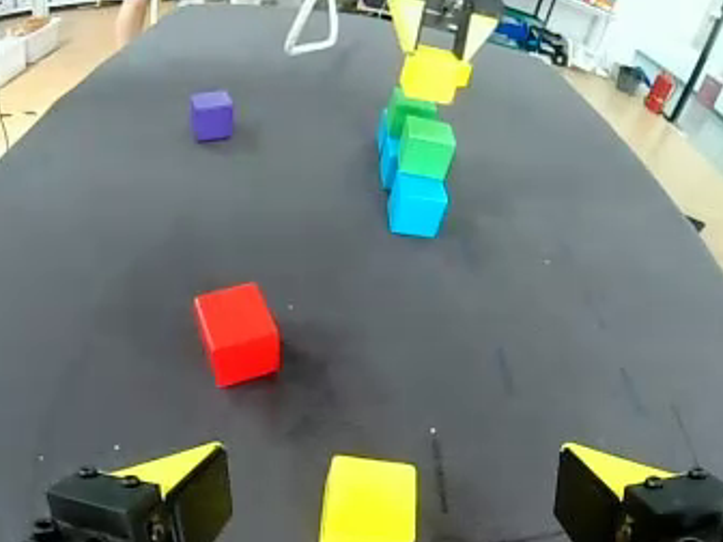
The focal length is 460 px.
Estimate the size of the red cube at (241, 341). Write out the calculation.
Physical span ~ 4.0 cm
Endpoints: (226, 289), (253, 378)
Span in pixels = sqrt((253 - 226)**2 + (378 - 289)**2) = 93 px
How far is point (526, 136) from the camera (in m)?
0.45
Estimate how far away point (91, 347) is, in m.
0.18
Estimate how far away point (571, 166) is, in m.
0.43
